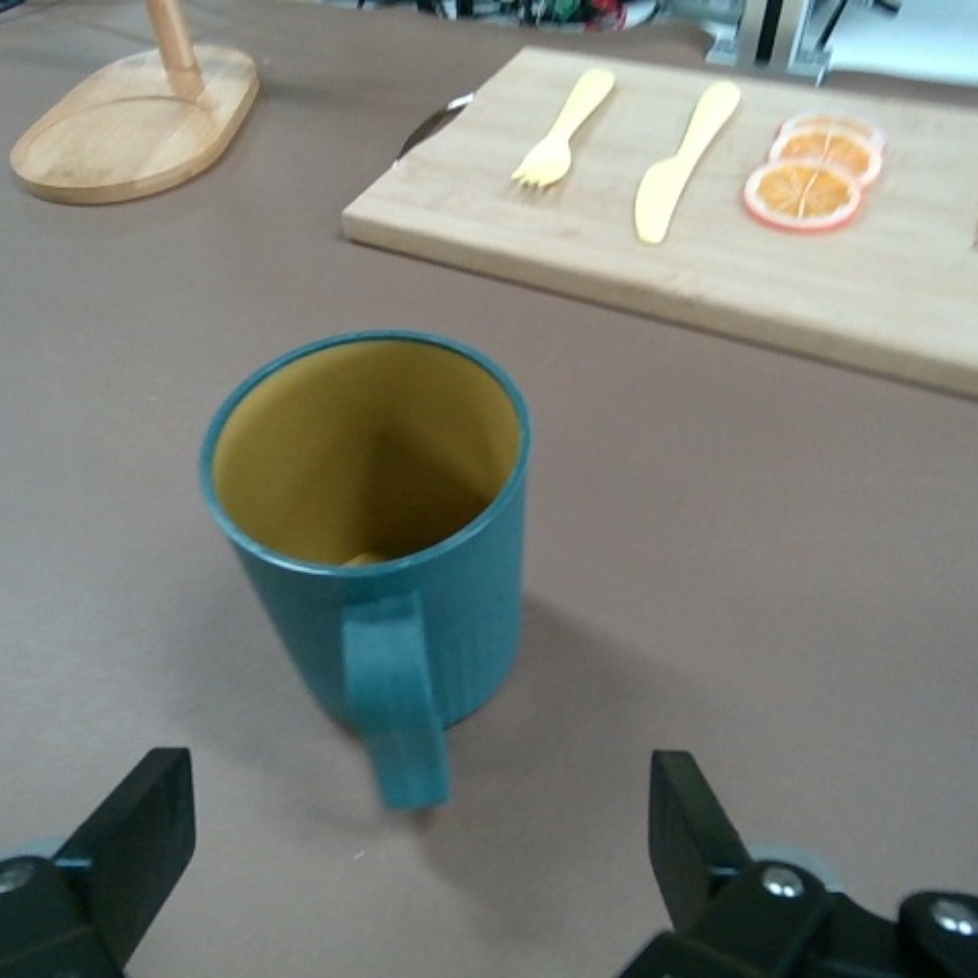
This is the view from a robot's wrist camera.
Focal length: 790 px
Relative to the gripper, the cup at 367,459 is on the left.
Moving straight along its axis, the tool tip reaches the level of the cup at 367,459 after 0.09 metres.
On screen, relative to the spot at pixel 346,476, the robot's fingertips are lower.
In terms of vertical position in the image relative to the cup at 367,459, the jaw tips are further down.
